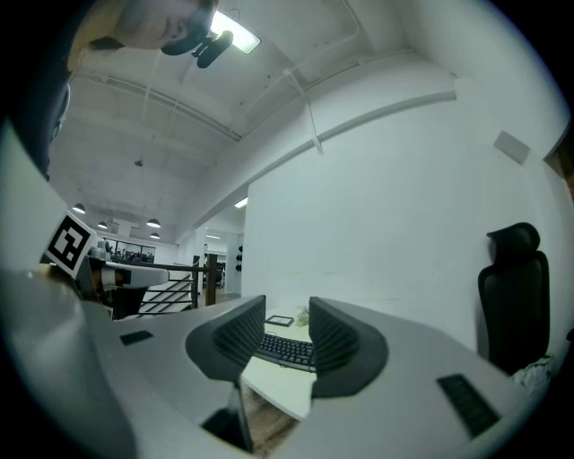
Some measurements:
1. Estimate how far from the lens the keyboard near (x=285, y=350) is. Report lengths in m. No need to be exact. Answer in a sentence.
I'd estimate 0.4 m.
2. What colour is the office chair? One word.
Black
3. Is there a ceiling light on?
Yes, a light is on.
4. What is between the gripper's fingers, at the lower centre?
It is a black keyboard.
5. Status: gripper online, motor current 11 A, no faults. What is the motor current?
11 A
